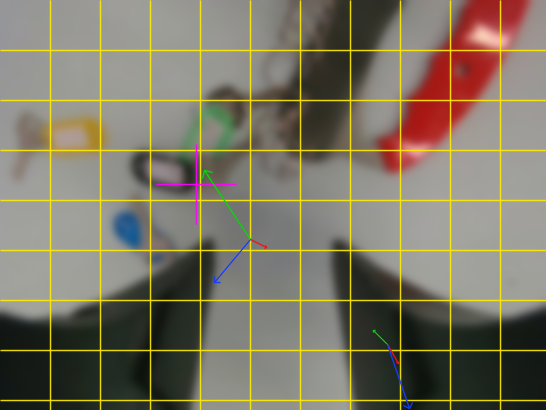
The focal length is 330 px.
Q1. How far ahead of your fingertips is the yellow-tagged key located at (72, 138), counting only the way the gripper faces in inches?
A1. 3.9

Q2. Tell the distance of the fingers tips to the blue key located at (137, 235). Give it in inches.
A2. 4.9

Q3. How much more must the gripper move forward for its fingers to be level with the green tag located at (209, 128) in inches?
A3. 3.3

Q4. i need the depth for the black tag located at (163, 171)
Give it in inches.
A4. 8.3

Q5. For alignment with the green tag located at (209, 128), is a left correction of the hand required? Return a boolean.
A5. True

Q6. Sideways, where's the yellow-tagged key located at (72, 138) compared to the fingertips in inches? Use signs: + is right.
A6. -5.3

